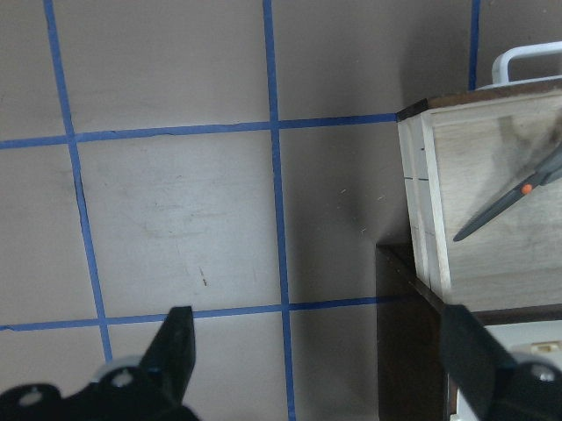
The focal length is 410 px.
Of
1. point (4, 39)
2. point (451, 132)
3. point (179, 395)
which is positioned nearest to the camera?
point (179, 395)

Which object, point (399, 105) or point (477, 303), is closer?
point (477, 303)

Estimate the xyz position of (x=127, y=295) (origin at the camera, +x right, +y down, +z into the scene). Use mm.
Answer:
(-200, 109, 518)

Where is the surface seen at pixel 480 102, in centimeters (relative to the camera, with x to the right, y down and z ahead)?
(18.0, -9.9, 37.2)

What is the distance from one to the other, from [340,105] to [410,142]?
0.105m

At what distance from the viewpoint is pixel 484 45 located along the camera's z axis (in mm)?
492

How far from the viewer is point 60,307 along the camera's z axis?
1.696 feet

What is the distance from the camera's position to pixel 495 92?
36.7cm

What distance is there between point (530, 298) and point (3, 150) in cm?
62.0

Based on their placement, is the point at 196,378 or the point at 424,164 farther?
the point at 196,378

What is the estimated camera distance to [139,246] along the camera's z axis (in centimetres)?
51.1

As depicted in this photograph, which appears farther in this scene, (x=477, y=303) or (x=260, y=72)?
(x=260, y=72)

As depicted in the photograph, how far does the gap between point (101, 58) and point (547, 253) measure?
0.538 meters

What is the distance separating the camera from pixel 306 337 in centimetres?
53.6

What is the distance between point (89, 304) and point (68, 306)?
0.026 meters

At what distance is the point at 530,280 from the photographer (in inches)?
16.13

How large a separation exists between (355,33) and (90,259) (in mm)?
428

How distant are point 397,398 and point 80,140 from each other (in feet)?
1.633

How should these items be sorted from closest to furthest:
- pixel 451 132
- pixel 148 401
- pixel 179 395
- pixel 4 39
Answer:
1. pixel 148 401
2. pixel 179 395
3. pixel 451 132
4. pixel 4 39

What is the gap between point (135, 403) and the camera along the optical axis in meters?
0.088

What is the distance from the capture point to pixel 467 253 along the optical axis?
40.6 cm

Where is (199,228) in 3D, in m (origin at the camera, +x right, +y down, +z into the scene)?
(-0.107, 0.024, 0.511)

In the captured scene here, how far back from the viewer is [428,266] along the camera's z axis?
42.7cm
